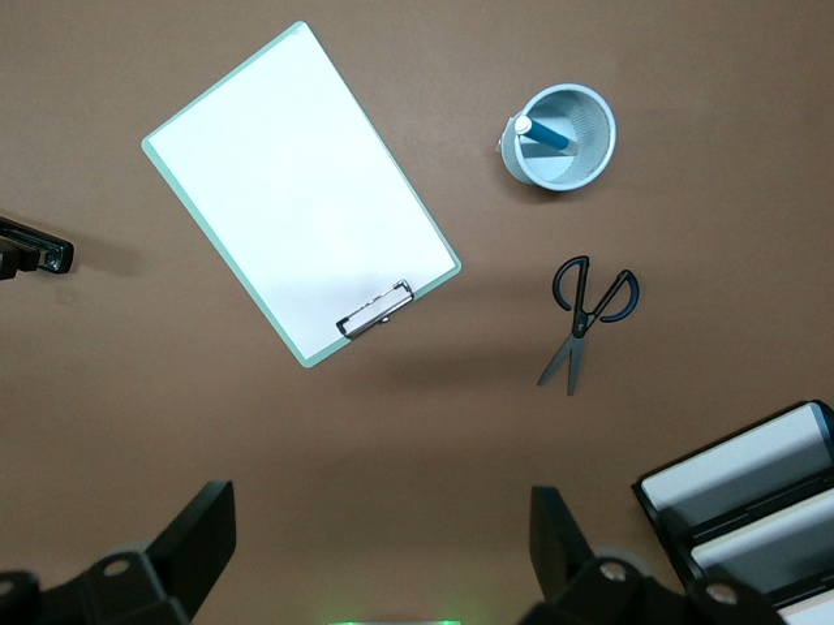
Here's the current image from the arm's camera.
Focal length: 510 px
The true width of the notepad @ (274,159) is 21.8 cm.
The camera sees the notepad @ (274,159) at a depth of 54.4 cm.
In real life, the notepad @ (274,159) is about 30.5 cm long.
